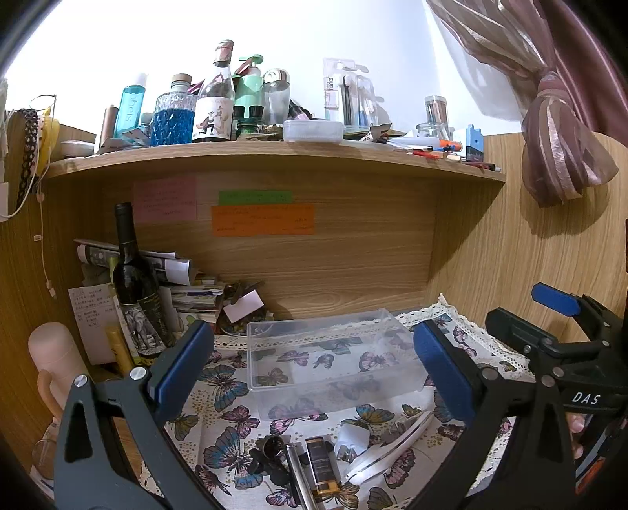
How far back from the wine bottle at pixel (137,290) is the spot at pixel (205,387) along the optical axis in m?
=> 0.041 m
